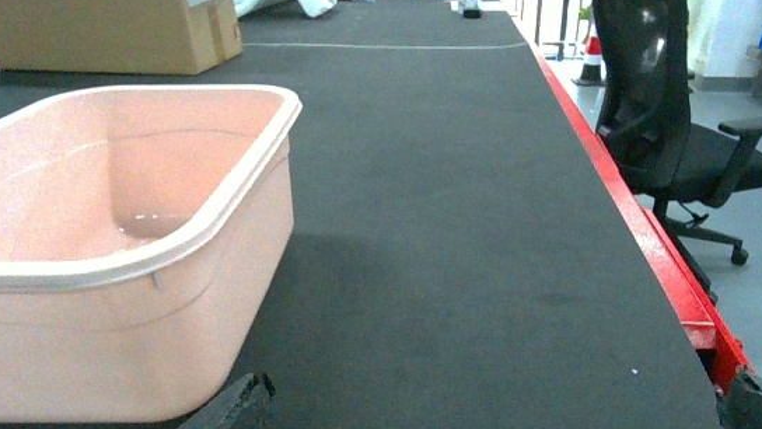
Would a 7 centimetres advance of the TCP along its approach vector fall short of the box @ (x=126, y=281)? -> Yes.
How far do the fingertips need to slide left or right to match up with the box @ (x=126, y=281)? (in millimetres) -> Left 165 millimetres.
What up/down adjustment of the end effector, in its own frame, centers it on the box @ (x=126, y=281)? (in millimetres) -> Down 74 millimetres.
